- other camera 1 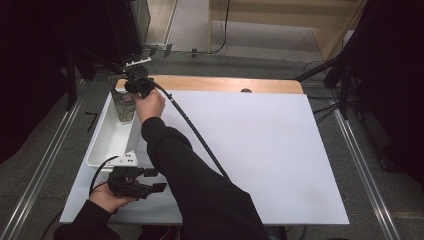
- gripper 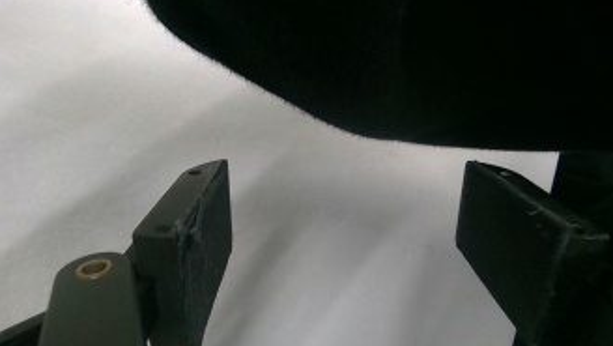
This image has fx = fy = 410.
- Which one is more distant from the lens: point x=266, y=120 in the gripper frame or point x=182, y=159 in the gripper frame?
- Of the two, point x=266, y=120 in the gripper frame and point x=182, y=159 in the gripper frame, the farther is point x=266, y=120 in the gripper frame.
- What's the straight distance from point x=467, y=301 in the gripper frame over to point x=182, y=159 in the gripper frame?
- distance from point x=467, y=301 in the gripper frame to point x=182, y=159 in the gripper frame is roughly 5.5 inches
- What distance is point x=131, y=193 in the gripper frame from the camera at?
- Point x=131, y=193 in the gripper frame lies at roughly 6.0 inches from the camera.
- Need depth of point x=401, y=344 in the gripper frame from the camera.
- The scene depth at point x=401, y=344 in the gripper frame is 6.2 inches.
